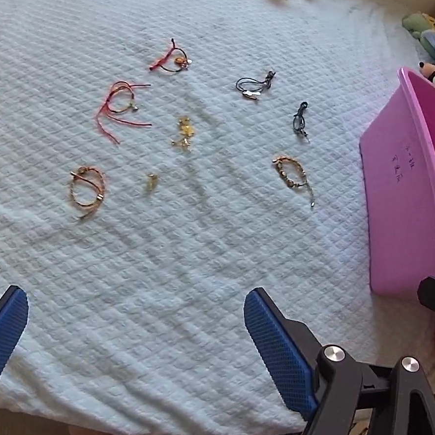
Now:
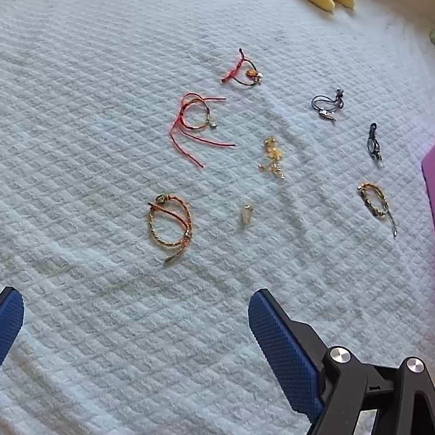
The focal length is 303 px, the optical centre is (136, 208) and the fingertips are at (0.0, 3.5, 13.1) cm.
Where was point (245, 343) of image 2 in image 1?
[144, 289]
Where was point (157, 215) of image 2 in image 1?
[78, 183]
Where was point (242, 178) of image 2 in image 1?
[153, 152]
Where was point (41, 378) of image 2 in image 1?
out of view
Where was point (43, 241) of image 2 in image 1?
out of view
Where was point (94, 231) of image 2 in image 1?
[30, 195]
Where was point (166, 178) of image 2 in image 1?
[88, 154]
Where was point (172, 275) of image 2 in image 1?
[85, 229]
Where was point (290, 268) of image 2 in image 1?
[190, 229]
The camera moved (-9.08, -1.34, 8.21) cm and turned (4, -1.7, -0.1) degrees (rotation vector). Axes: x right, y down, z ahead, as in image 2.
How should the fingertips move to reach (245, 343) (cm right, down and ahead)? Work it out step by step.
Same point in image 1: (144, 289)
Lens distortion: too large to triangulate
Estimated depth ≈ 27.2 cm
Right of the camera ≈ 11.0 cm
Down from the camera ≈ 13.8 cm
From the fingertips = (right, down, depth) − fingertips = (11.0, 13.8, 27.2) − (0.0, 3.5, 13.1) = (11.0, 10.3, 14.1) cm
Between the fingers? no
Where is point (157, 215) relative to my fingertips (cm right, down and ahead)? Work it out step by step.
Same point in image 1: (78, 183)
Lens distortion: small
With the camera's turn undone = (78, 183) rotated by (-4, 1.7, 0.1) degrees = (87, 204)
Disparity in x = 87 − 157 = -70 px
Pixels from centre = 87 − 136 = -49 px
Depth = (focal length × move right − pixels from centre × move ahead) ÷ disparity = (303 × (-9.08) − (-49) × 8.21) ÷ (-70) = (-2751.24 − (-402.29)) ÷ (-70) = -2348.95 ÷ (-70) = 33.6 cm
Right of the camera = (x − centre x) × depth ÷ focal length = (157 − 136) × 33.6 ÷ 303 = 2.3 cm
Down from the camera = (y − centre y) × depth ÷ focal length = (215 − 208) × 33.6 ÷ 303 = 0.8 cm
From the fingertips = (right, down, depth) − fingertips = (2.3, 0.8, 33.6) − (0.0, 3.5, 13.1) = (2.3, -2.7, 20.5) cm
Between the fingers? no
